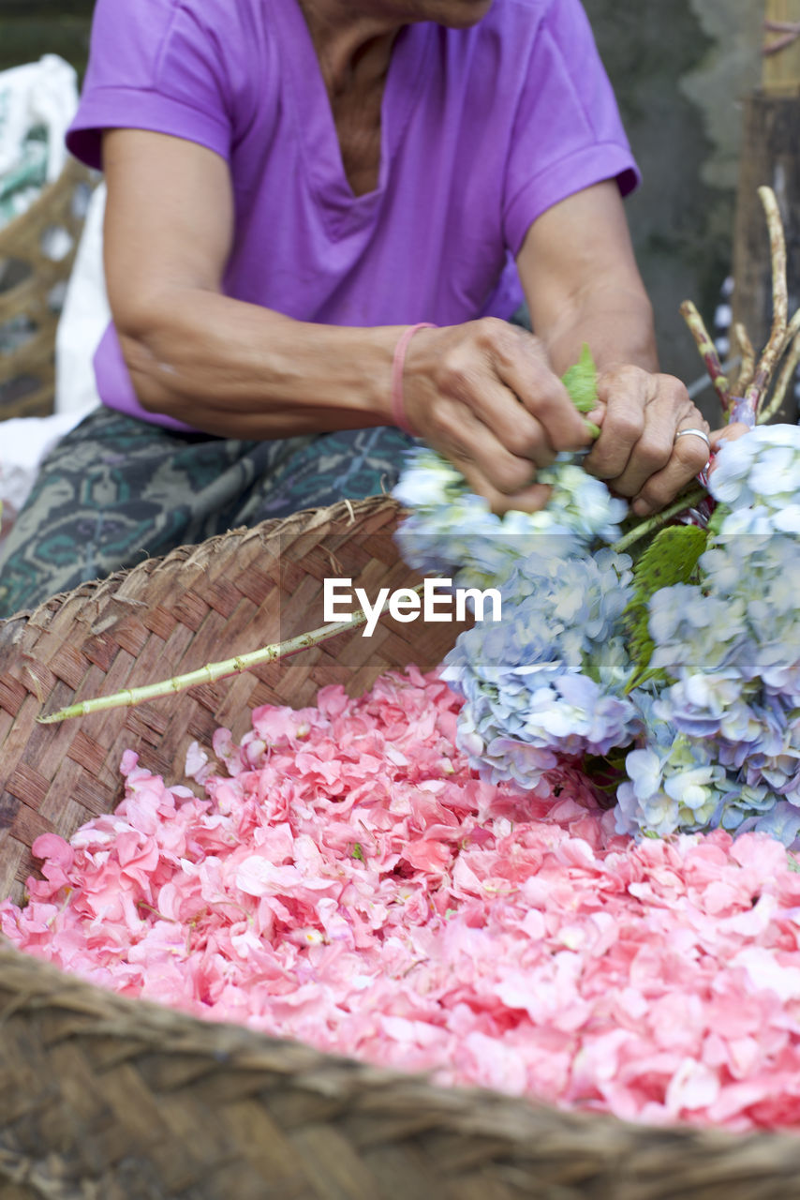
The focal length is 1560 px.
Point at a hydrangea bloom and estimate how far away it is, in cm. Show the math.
Position in the image: (490, 535)
Edge pixels: (401, 526), (624, 514)
Apparent size = √((624 - 401)² + (526 - 514)²) = 223 px
True size ≈ 13.0 cm
Distance from the camera = focal length · true size / apparent size = 1560 · 13.0 / 223 = 90.9 cm
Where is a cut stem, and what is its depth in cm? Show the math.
Position in the image: (210, 669)
Edge pixels: (41, 724), (422, 587)
Apparent size = √((422 - 41)² + (724 - 587)²) = 405 px
True size ≈ 26.6 cm
Distance from the camera = focal length · true size / apparent size = 1560 · 26.6 / 405 = 102.5 cm
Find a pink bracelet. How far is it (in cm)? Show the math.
Position in the image: (398, 376)
Edge pixels: (397, 427), (409, 325)
Apparent size = √((409 - 397)² + (427 - 325)²) = 103 px
True size ≈ 6.8 cm
Distance from the camera = focal length · true size / apparent size = 1560 · 6.8 / 103 = 103.0 cm
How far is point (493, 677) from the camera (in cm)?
88.8
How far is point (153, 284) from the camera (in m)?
1.20
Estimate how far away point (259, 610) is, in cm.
111.5
